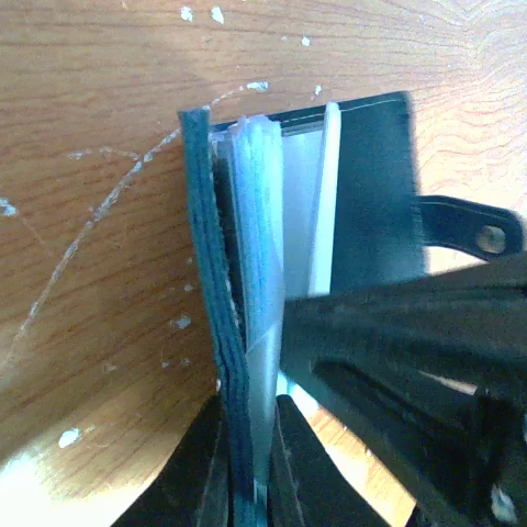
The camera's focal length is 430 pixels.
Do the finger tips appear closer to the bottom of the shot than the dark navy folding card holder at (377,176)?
Yes

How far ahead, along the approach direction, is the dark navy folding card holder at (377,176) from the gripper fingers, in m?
0.117 meters

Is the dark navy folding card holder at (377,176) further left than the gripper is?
No

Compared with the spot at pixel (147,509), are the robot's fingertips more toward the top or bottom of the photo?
Top

